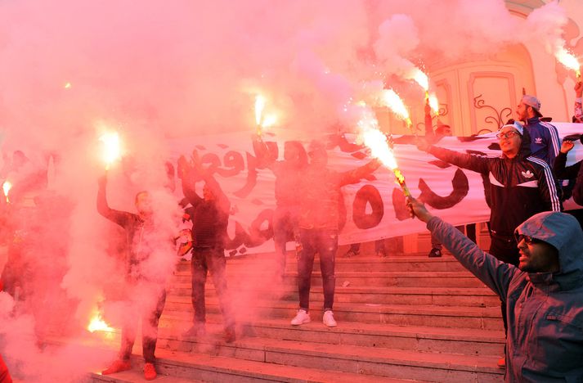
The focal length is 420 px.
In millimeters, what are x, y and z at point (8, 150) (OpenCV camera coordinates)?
(-4057, -592, 6059)

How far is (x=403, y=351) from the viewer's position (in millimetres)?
4141

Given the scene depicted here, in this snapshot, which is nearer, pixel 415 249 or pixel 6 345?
pixel 6 345

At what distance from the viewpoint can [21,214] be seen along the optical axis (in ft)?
21.0

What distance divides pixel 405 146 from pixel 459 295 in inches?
103

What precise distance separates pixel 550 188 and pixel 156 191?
14.2 feet

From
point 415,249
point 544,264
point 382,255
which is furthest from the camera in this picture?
point 415,249

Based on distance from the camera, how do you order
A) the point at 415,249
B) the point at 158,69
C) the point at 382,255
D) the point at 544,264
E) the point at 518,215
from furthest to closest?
the point at 415,249 > the point at 382,255 > the point at 158,69 > the point at 518,215 > the point at 544,264

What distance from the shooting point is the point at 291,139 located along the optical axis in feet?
22.3

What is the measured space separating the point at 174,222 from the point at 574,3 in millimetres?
8684

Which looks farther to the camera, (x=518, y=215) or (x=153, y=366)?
(x=153, y=366)

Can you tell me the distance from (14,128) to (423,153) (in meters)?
5.84

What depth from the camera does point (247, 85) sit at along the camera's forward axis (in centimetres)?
582

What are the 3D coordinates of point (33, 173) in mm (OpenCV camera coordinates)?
(-3920, -280, 6430)

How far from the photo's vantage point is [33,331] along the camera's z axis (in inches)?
232

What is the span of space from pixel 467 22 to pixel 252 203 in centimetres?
501

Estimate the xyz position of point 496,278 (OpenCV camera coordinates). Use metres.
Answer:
(1.02, 0.43, 2.10)

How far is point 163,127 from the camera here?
6.74 meters

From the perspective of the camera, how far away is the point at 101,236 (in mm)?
6238

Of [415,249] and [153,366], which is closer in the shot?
[153,366]

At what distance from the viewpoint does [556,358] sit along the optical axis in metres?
1.72

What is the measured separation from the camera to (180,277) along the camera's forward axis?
7.22 m

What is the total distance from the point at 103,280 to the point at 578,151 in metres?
6.86
